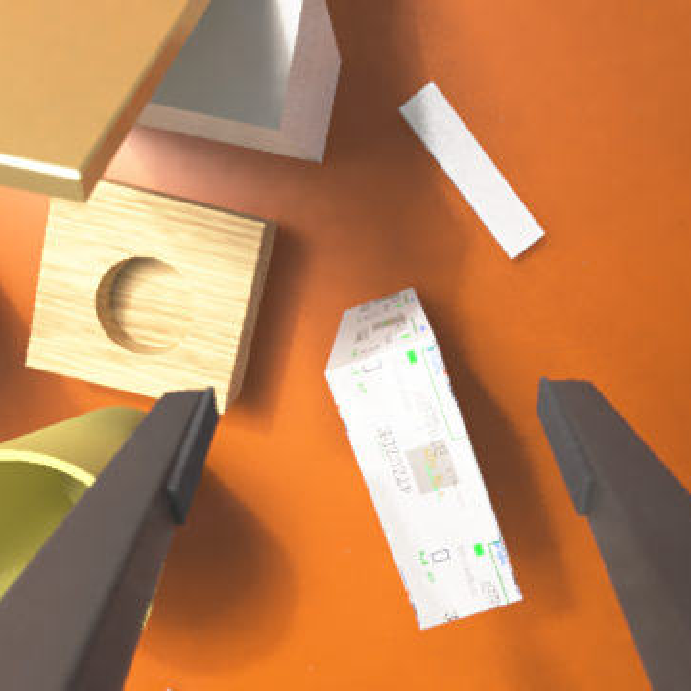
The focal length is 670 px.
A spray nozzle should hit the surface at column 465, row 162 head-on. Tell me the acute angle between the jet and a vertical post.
0 deg
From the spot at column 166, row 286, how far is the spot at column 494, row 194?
5.3 inches
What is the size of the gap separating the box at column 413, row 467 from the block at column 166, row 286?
1.4 inches
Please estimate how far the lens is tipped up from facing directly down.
12 deg
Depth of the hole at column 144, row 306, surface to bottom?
0.6 inches
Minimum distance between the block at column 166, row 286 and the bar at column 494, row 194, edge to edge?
2.6 inches
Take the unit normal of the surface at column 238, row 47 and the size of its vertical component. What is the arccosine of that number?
0 deg
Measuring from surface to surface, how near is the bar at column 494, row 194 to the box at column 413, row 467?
1.5 inches
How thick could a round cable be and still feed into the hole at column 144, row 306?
1.5 inches
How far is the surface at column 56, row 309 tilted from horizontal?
0 deg
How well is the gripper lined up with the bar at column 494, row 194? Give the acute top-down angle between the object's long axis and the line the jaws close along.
53 deg
